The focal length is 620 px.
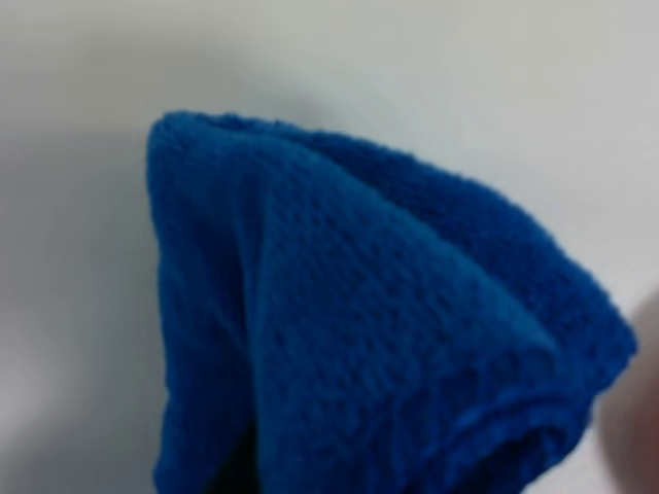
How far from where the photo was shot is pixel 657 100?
177 mm
